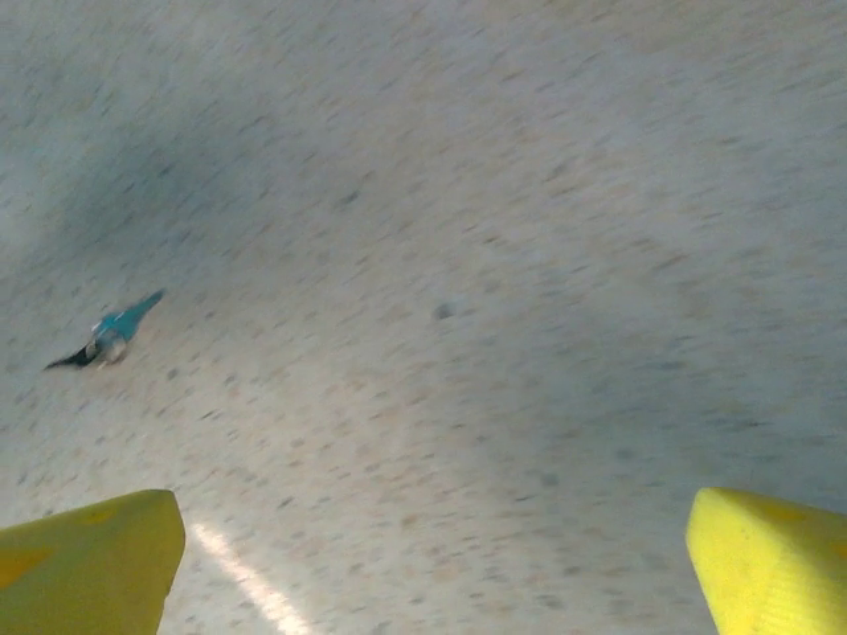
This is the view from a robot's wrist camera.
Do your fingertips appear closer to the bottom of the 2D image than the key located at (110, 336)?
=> yes
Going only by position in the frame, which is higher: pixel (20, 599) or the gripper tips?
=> the gripper tips
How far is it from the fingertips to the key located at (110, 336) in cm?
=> 19.4 cm
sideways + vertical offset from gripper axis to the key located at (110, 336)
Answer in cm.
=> left by 14.0 cm, down by 3.3 cm
